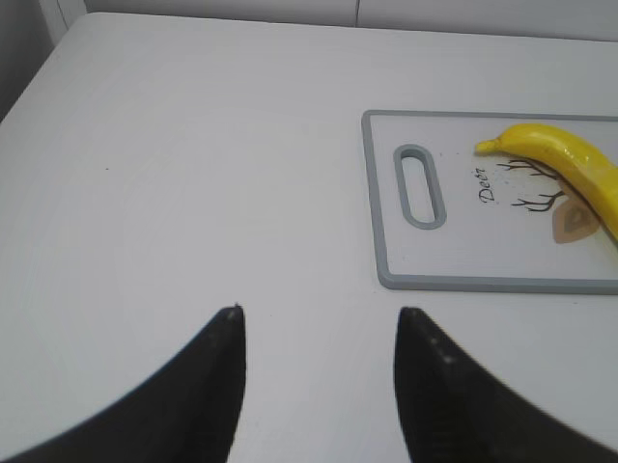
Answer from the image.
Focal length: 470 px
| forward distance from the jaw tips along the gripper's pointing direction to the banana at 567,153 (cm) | 35 |
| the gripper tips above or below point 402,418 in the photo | above |
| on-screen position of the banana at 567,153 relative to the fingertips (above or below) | above |
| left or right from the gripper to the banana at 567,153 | right |
